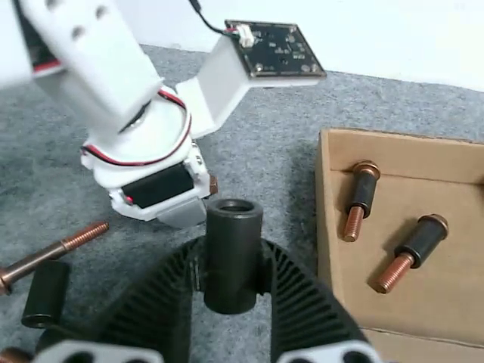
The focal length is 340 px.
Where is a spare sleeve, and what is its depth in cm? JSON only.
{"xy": [46, 296], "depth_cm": 18.7}
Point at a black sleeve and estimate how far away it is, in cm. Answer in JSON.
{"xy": [233, 228], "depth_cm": 10.8}
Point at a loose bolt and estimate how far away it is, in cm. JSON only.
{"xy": [57, 250], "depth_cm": 21.3}
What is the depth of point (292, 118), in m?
0.338
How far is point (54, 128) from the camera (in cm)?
30.7
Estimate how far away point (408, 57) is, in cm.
38.9
